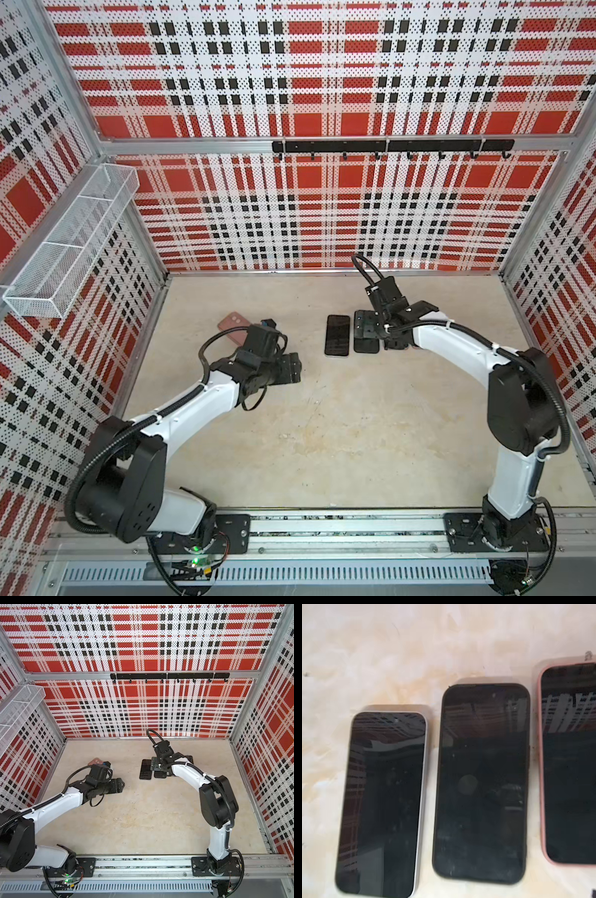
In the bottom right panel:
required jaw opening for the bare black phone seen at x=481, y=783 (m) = 0.07
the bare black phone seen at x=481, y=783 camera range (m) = 0.21
